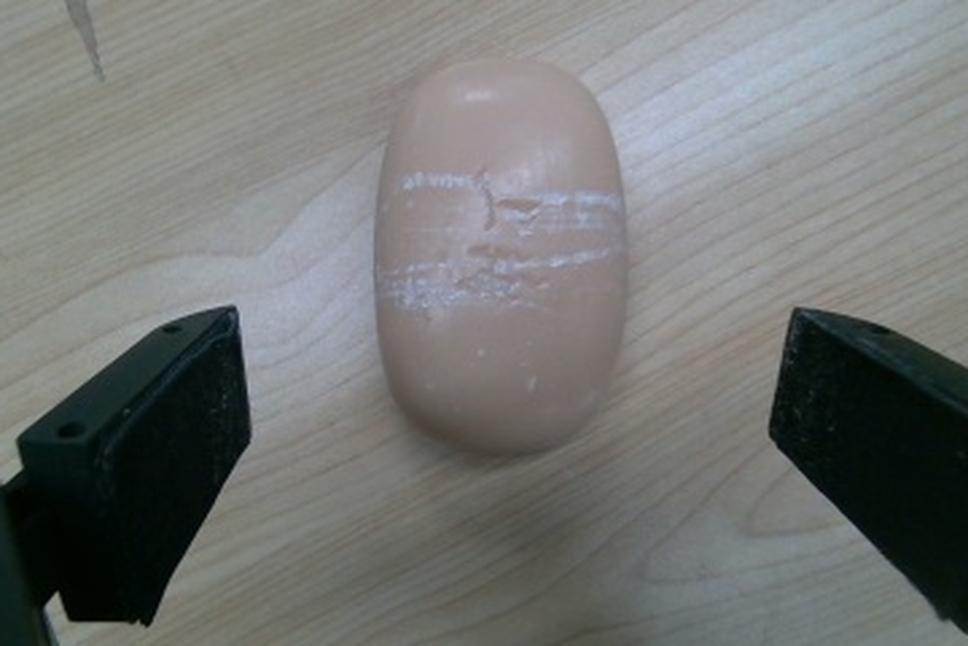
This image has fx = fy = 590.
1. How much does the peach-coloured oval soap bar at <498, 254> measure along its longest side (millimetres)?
91mm.
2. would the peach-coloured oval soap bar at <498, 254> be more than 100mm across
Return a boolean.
False
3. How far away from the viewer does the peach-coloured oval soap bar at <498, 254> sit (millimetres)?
125mm.
